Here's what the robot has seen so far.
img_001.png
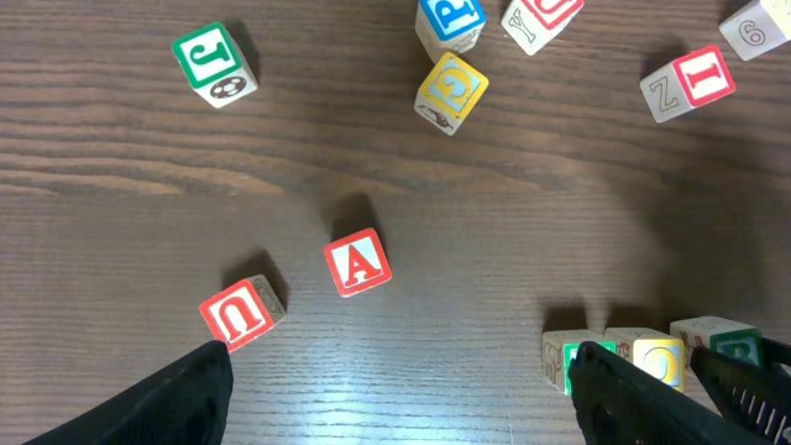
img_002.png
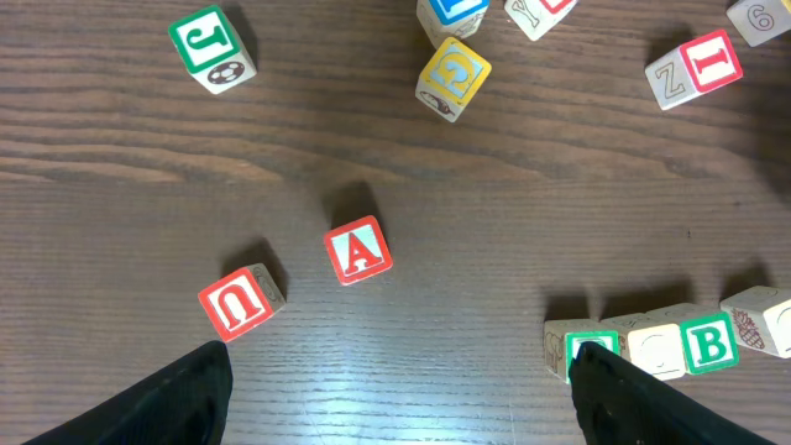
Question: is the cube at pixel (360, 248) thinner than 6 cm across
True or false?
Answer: True

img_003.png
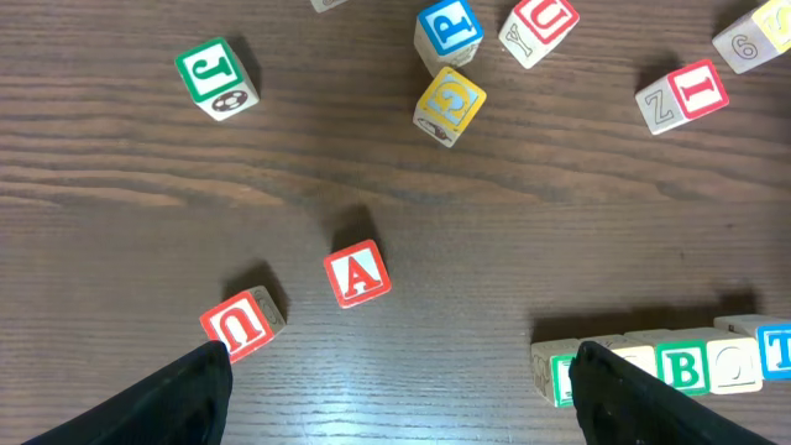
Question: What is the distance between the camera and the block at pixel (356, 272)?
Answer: Maybe 21.9 cm.

